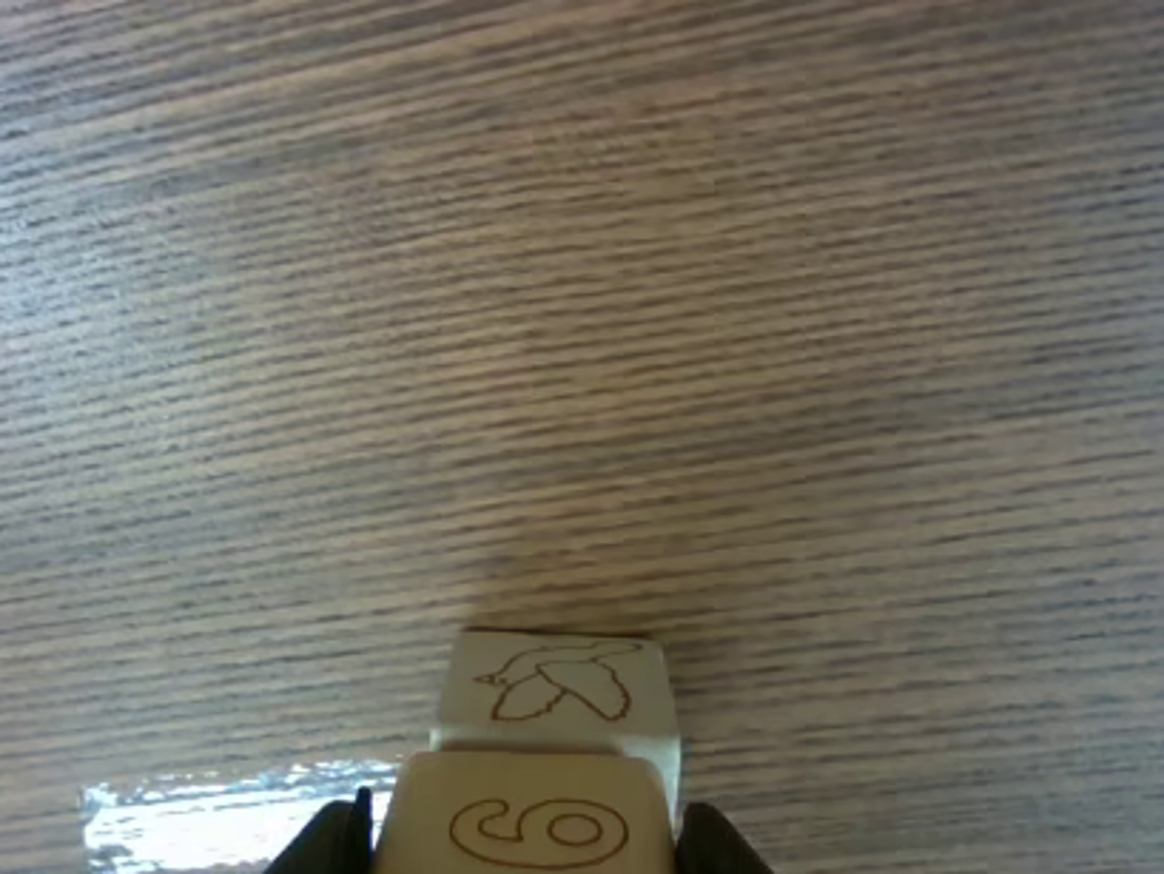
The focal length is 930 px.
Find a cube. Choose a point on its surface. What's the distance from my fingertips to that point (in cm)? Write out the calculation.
Where the fingertips would meet: pixel (521, 848), depth ~ 9.5 cm
Cube: pixel (547, 693), depth ~ 12.5 cm
Forward = object depth - fingertip depth = 12.5 - 9.5 = 3.0 cm
Right of the fingertips ~ 0.3 cm
Down from the fingertips ~ -1.0 cm
Straight-line distance = sqrt(forward**2 + right**2 + down**2) = sqrt(3.0**2 + 0.3**2 + (-1.0)**2) = 3.2 cm
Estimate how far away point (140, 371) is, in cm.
13.0
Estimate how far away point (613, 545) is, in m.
0.134
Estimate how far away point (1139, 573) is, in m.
0.131
